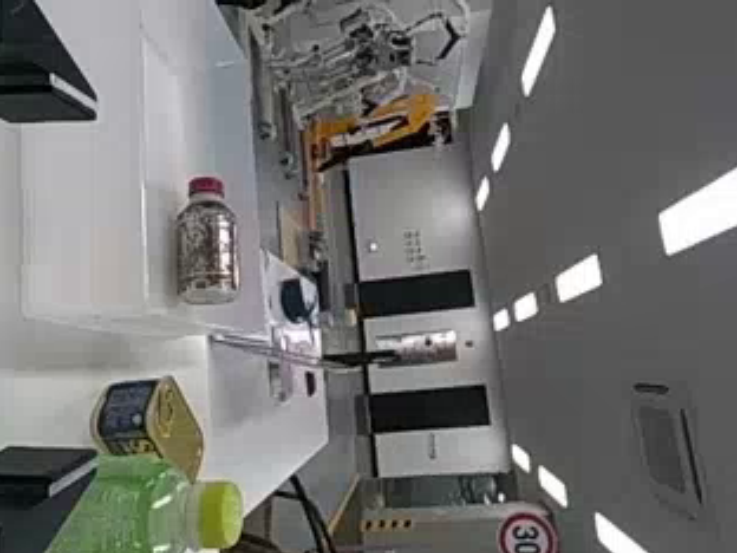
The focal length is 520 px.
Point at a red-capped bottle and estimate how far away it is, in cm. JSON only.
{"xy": [211, 246], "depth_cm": 50.7}
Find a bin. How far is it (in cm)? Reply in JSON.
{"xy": [83, 218], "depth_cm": 32.4}
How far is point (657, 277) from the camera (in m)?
3.240
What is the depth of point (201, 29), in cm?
55.2
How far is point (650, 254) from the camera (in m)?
3.310
